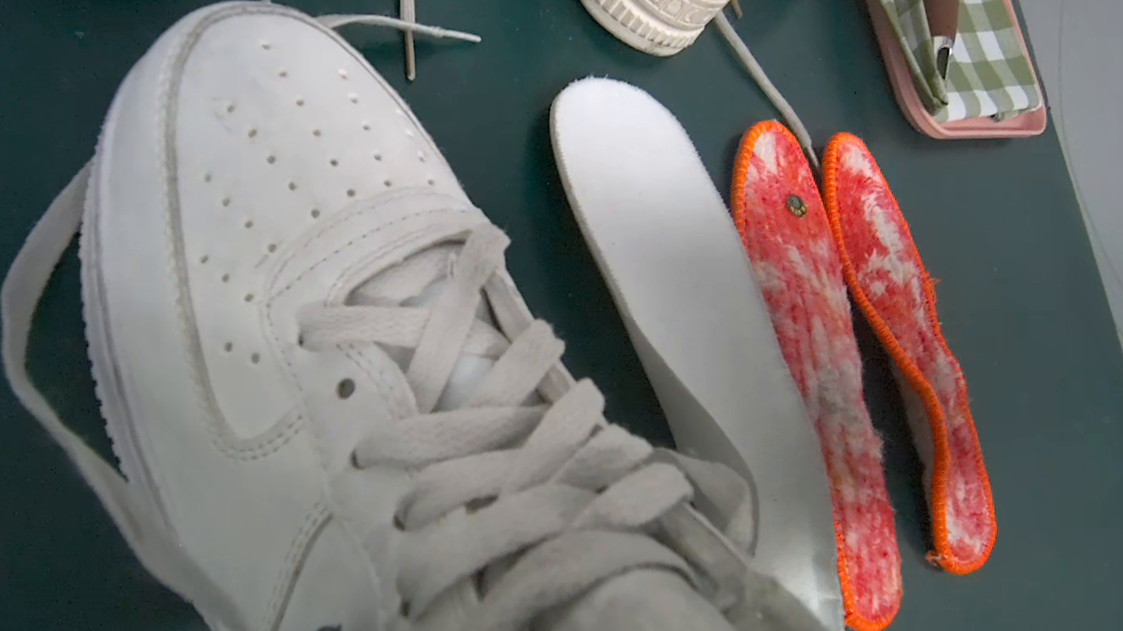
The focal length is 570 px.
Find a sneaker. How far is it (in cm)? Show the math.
Location: (335, 303)
Opposite edges: (201, 613), (561, 345)
Size in the image = √((561 − 201)² + (613 − 345)²) = 449 px
True size ≈ 8.3 cm
Distance from the camera = focal length × true size ÷ size in the image = 570 × 8.3 ÷ 449 = 10.5 cm
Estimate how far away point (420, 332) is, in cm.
11.0
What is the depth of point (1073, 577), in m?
0.36
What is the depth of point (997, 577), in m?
0.32
